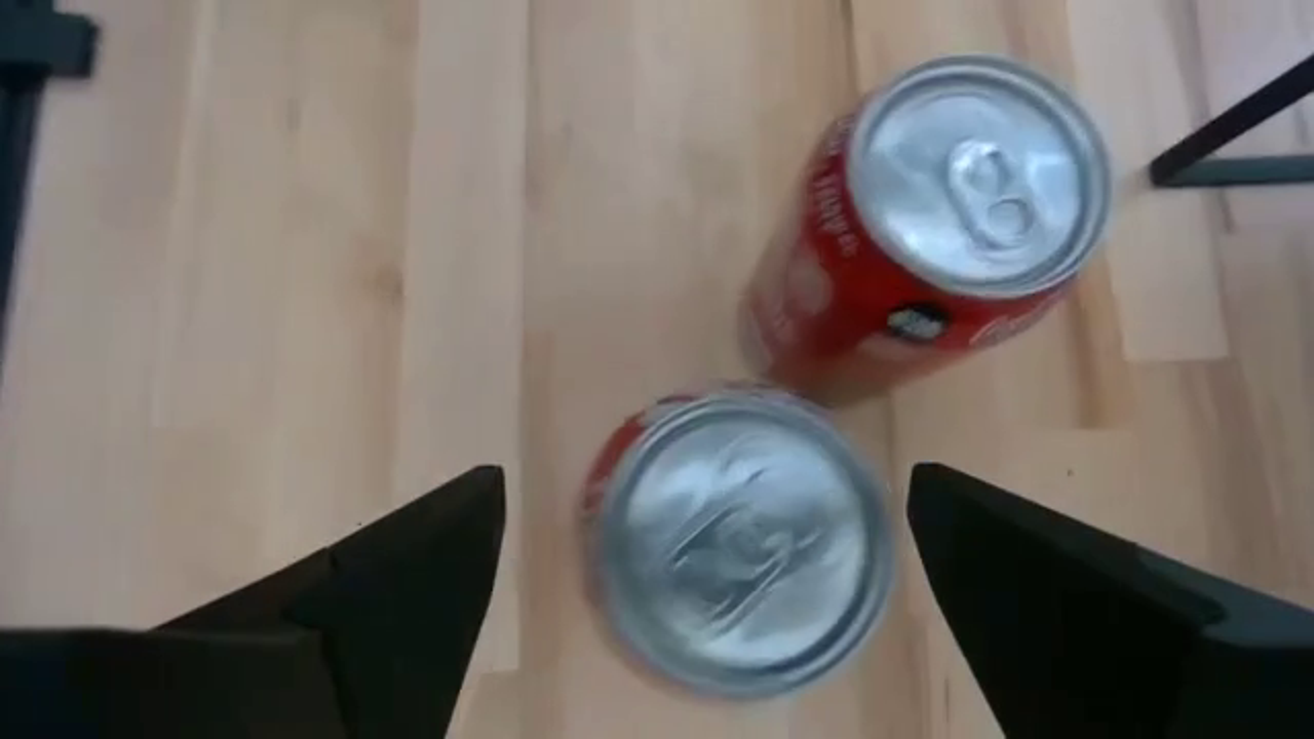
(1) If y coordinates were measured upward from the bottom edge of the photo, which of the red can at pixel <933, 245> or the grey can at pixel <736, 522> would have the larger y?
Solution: the red can
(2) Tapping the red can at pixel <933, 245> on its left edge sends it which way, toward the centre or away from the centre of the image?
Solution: away from the centre
